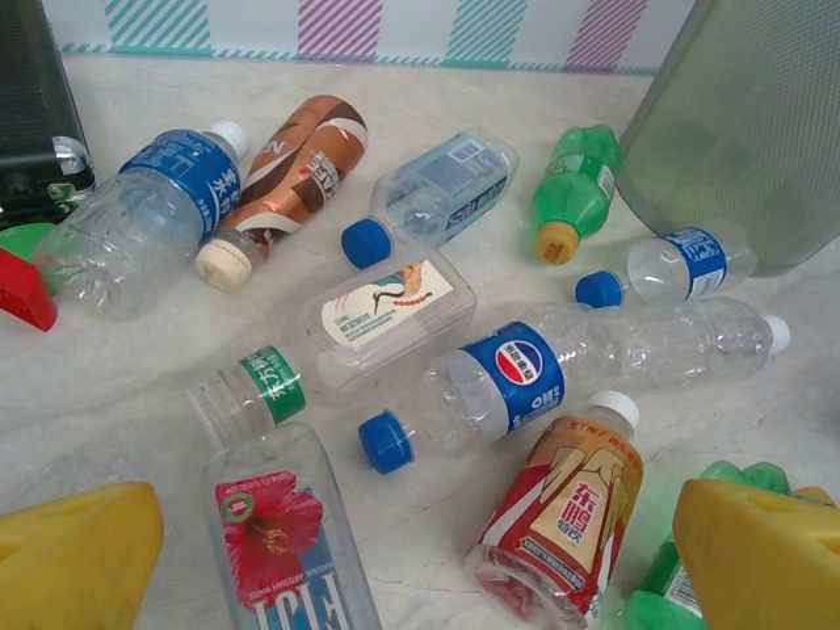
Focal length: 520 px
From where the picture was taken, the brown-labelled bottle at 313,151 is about 0.351 m away.
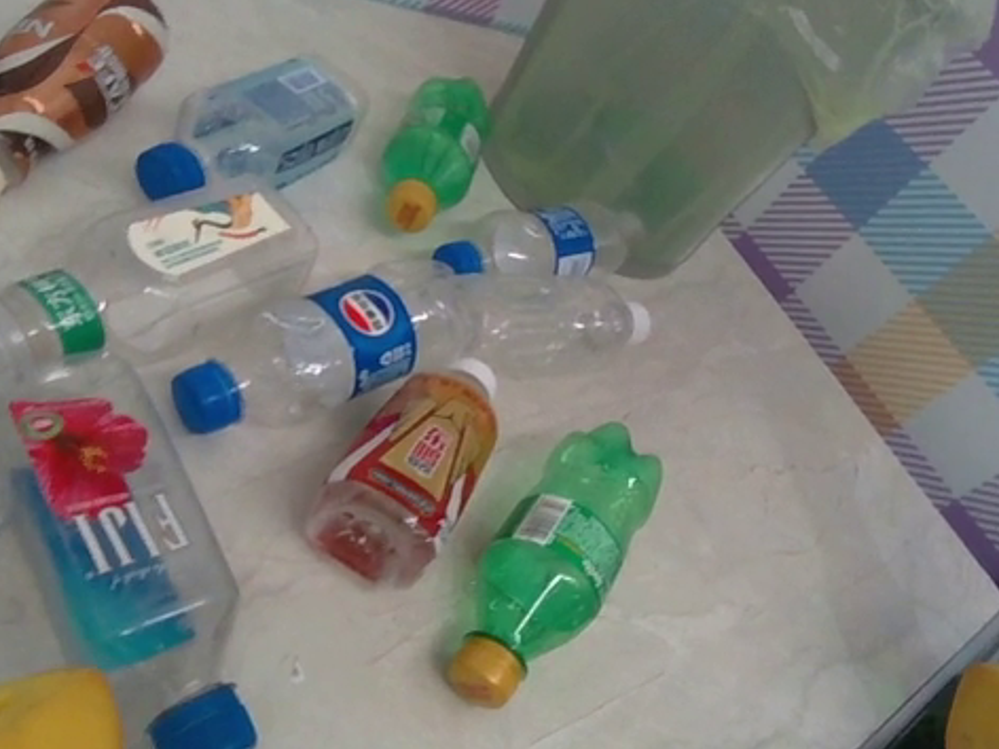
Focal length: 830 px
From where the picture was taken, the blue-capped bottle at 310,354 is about 0.382 m away.
